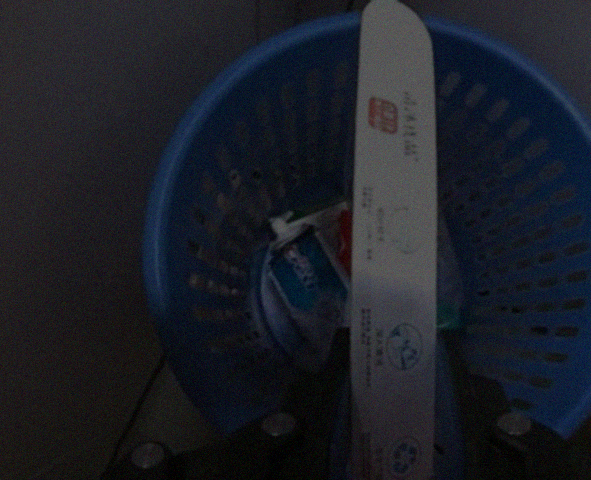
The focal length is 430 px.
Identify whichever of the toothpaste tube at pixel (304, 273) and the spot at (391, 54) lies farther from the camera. the toothpaste tube at pixel (304, 273)
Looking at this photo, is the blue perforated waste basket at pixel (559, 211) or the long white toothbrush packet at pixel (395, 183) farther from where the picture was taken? the blue perforated waste basket
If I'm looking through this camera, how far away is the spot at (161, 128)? 0.255 metres
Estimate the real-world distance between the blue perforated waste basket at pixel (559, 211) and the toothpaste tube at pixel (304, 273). 0.201 metres
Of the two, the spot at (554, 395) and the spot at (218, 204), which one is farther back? the spot at (218, 204)
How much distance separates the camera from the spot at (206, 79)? 0.269 metres
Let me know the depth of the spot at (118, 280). 0.311 metres
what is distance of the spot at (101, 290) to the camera 0.291 metres
